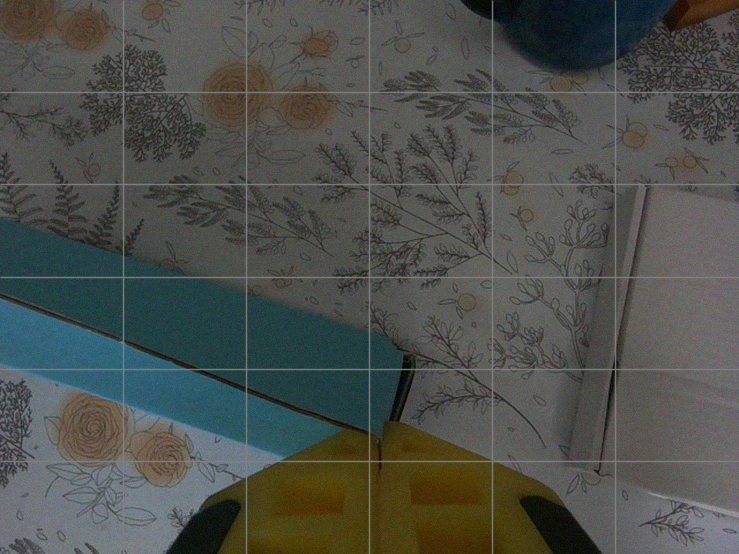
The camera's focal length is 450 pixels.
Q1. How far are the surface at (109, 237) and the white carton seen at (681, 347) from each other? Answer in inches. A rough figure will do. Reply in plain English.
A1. Estimated: 11 inches.

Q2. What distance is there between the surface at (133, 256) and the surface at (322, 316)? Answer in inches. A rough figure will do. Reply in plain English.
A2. roughly 4 inches

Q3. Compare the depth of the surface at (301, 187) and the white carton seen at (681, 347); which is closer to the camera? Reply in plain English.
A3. Should be the white carton seen at (681, 347).

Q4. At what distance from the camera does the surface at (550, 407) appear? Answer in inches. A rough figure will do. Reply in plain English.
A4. The surface at (550, 407) sits about 9 inches away.

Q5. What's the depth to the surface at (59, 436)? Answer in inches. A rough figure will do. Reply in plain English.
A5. Somewhere near 9 inches.

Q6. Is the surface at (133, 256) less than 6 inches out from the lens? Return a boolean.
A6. false

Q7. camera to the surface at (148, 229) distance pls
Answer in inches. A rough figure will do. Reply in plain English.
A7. 10 inches or so.

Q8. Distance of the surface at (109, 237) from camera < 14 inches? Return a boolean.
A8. true

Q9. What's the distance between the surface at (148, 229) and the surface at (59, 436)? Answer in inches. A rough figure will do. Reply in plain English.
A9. My estimate is 5 inches.

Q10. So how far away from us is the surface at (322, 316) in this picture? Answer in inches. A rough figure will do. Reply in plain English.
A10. Looks like 9 inches.

